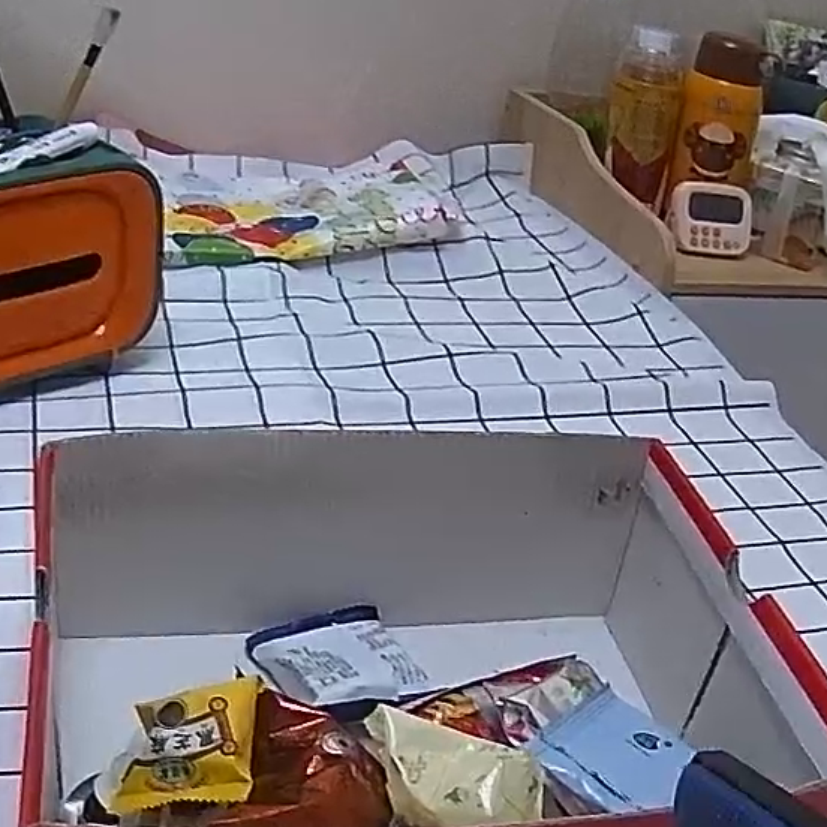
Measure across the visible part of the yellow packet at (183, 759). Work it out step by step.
True size: about 3.8 cm
Edges: (177, 695), (188, 800)
Apparent size = sqrt((188 - 177)^2 + (800 - 695)^2) = 106 px
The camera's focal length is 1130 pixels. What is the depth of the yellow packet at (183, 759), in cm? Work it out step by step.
Distance = focal length * true size / apparent size = 1130 * 3.8 / 106 = 40.5 cm
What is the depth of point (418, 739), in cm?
40.3
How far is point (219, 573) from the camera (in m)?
0.51
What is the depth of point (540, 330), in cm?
85.6
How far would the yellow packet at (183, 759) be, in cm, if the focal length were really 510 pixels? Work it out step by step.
Distance = focal length * true size / apparent size = 510 * 3.8 / 106 = 18.3 cm
